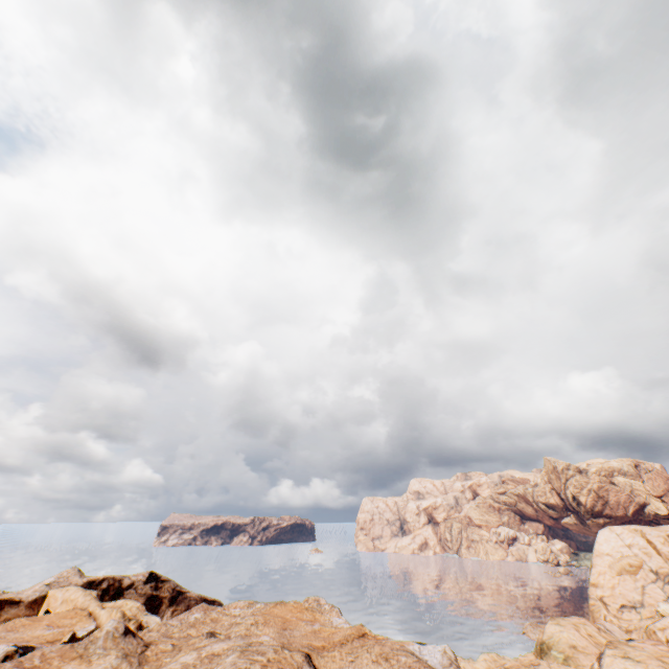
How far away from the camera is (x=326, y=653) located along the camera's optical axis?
2856cm

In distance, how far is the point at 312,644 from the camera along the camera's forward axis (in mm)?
33219

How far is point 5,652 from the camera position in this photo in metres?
28.0

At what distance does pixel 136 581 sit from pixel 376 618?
173 feet

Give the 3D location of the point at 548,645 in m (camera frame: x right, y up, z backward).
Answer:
(26.94, -39.19, -42.16)

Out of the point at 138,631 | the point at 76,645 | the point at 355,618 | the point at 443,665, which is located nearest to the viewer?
the point at 443,665

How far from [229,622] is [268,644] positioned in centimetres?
1628

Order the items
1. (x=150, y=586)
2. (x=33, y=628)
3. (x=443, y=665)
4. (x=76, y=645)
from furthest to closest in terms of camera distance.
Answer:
(x=150, y=586) > (x=33, y=628) > (x=76, y=645) > (x=443, y=665)

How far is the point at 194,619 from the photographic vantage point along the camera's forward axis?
42625mm

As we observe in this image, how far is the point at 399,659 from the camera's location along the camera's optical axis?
2695cm

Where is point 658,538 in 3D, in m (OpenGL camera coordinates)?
(68.13, -43.03, -70.44)

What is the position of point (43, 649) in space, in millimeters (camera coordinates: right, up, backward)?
(-26245, -28413, -30156)

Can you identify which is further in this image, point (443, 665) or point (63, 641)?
point (63, 641)

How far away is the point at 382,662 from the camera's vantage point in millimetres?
27047

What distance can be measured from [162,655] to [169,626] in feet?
44.7

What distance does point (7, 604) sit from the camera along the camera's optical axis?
5212 cm

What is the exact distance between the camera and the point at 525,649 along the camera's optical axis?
200ft

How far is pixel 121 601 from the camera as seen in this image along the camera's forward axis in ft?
183

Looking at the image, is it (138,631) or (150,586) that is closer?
(138,631)

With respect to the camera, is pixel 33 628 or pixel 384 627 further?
pixel 384 627

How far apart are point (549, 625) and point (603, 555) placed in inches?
1849

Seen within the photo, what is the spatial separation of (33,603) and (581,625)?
82.4 meters

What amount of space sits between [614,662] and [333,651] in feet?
70.1
